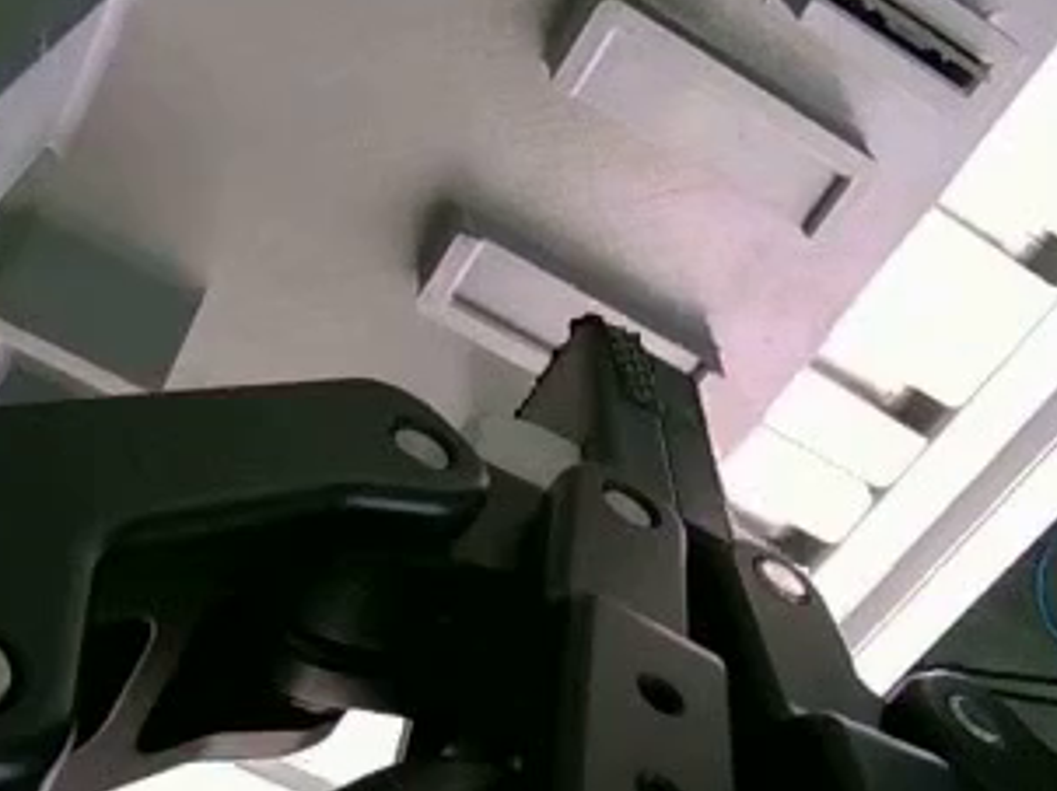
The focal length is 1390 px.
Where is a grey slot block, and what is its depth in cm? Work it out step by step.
Pixel: (628, 64)
Edge pixels: (574, 32), (838, 197)
Size in pixels = √((838 - 574)² + (197 - 32)²) = 311 px
True size ≈ 5.5 cm
Depth = focal length × true size / size in pixels = 1390 × 5.5 / 311 = 24.6 cm
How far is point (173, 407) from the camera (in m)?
0.106
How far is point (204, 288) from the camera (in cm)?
26.3
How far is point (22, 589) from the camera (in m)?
0.082
